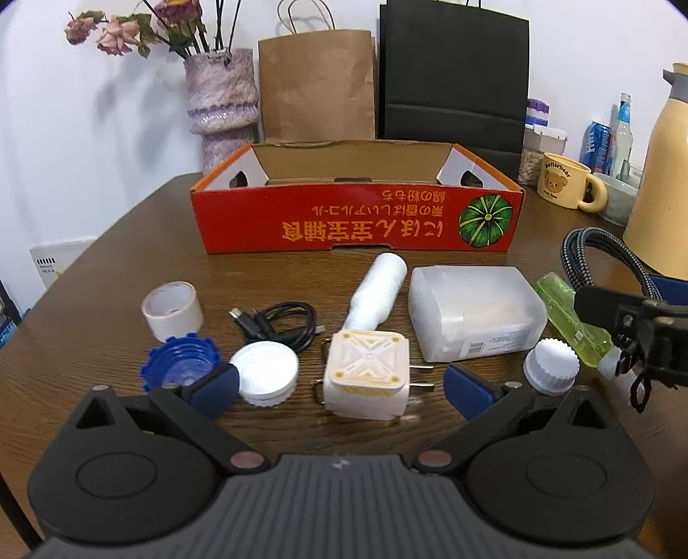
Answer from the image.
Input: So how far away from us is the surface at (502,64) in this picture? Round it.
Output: Around 0.39 m.
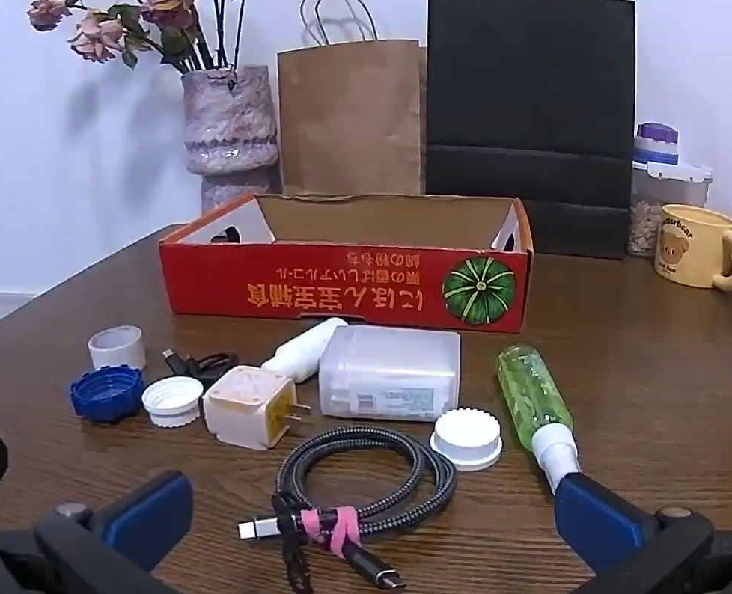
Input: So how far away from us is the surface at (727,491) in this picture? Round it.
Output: Around 0.25 m.
